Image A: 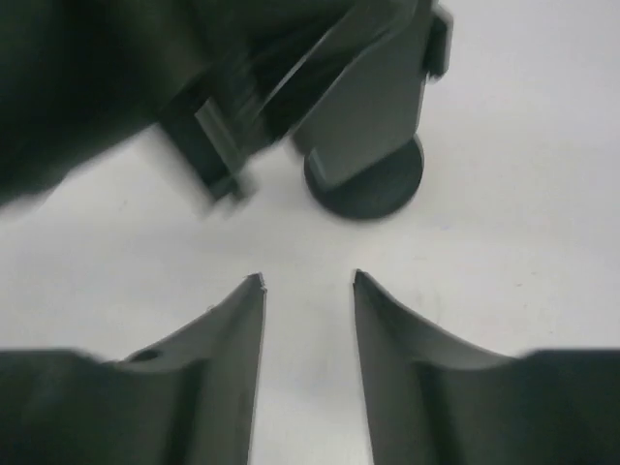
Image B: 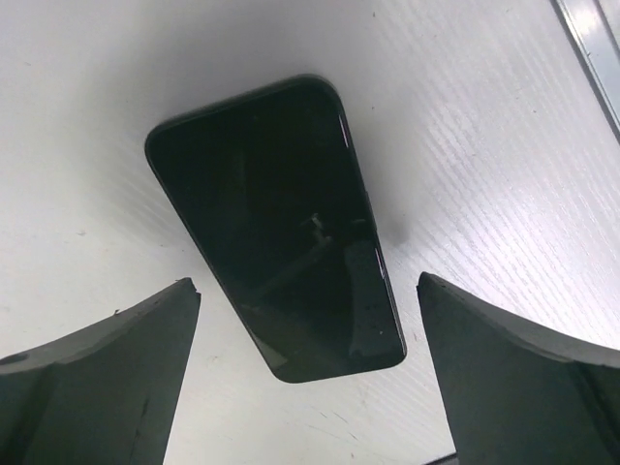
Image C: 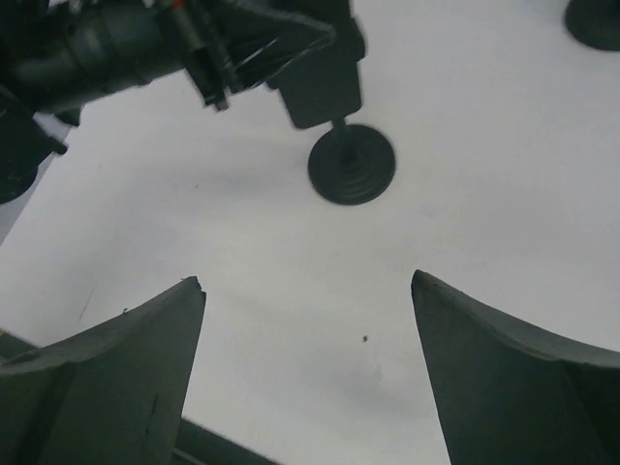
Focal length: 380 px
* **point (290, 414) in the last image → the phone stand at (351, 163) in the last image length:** 0.296 metres
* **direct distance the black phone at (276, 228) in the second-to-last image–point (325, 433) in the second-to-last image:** 0.161 metres
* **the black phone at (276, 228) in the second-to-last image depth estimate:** 0.147 metres
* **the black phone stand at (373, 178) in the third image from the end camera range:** 0.346 metres
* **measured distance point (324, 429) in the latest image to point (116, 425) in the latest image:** 0.342 metres
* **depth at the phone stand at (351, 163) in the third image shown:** 0.469 metres
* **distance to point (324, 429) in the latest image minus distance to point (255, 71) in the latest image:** 0.113 metres
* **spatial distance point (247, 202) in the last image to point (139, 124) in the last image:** 0.258 metres
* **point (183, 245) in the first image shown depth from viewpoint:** 0.369 metres
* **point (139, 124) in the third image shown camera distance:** 0.604 metres
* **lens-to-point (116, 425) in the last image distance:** 0.083 metres
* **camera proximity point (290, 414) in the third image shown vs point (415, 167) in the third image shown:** point (290, 414) in the third image shown
